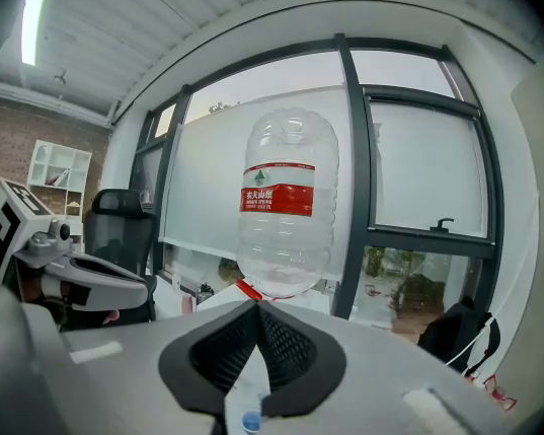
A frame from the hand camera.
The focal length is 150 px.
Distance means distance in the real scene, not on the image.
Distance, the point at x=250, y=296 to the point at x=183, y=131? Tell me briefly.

They're about 170.9 centimeters apart.

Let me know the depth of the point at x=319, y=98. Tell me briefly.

About 85.7 centimeters.

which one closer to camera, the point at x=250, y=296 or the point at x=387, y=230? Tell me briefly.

It looks like the point at x=250, y=296 is nearer.

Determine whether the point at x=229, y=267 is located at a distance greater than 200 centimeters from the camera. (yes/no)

no

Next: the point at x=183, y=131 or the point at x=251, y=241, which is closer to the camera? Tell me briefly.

Pretty sure it's the point at x=251, y=241.

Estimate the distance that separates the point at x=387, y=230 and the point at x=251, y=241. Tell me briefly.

~68.4 centimeters

